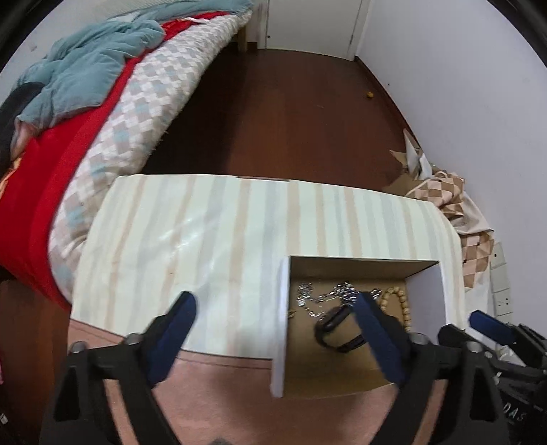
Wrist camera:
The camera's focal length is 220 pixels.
3D distance between pixel 123,198 and pixel 222,70 = 60 inches.
farther item, pixel 174,142 vs pixel 256,401 = Pixel 174,142.
pixel 337,100/pixel 123,198 farther from lens = Pixel 337,100.
distance camera to pixel 91,222 = 10 inches.
pixel 222,70 observed depth = 52 inches.
distance from camera to pixel 270,193 = 12 inches.
distance from pixel 270,193 to pixel 256,401 = 10 inches.
